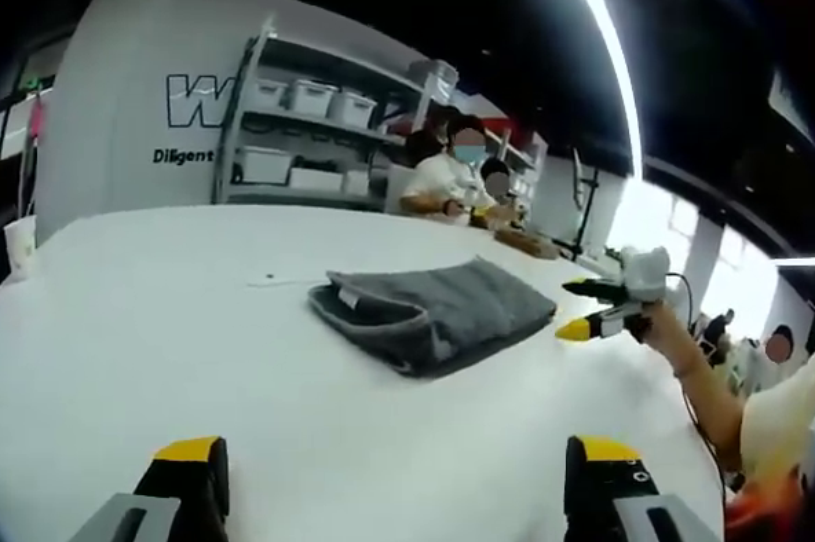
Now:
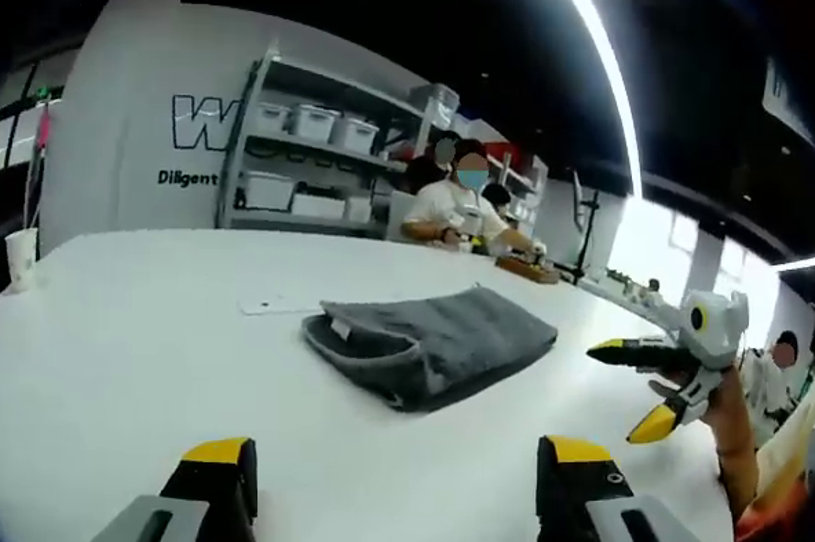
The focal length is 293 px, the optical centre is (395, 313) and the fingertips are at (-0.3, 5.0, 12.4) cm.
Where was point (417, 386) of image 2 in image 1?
[425, 352]
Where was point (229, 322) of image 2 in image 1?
[234, 295]
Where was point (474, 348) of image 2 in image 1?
[477, 317]
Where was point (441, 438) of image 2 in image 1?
[448, 404]
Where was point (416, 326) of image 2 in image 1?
[422, 296]
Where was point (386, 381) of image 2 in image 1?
[394, 348]
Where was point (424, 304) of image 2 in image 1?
[428, 275]
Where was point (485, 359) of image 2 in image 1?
[488, 328]
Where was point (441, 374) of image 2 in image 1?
[446, 341]
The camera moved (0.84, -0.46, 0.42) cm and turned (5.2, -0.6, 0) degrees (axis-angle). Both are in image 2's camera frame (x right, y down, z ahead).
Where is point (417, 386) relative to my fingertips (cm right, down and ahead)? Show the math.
In image 1: (425, 352)
Lens distortion: too large to triangulate
Depth by eye: about 21.1 cm
Right of the camera = (x - centre x) * depth / focal length = (417 - 395) * 21.1 / 293 = 1.6 cm
Down from the camera = (y - centre y) * depth / focal length = (386 - 313) * 21.1 / 293 = 5.3 cm
From the fingertips = (right, down, depth) - fingertips = (1.6, 5.3, 21.1) - (-0.3, 5.0, 12.4) = (1.9, 0.3, 8.7) cm
Between the fingers? no
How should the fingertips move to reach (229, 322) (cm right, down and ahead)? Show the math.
In image 1: (234, 295)
Lens distortion: too large to triangulate
Depth by eye: about 26.9 cm
Right of the camera: about -17.3 cm
Down from the camera: about 0.9 cm
From the fingertips = (right, down, depth) - fingertips = (-17.3, 0.9, 26.9) - (-0.3, 5.0, 12.4) = (-17.0, -4.1, 14.5) cm
Between the fingers? no
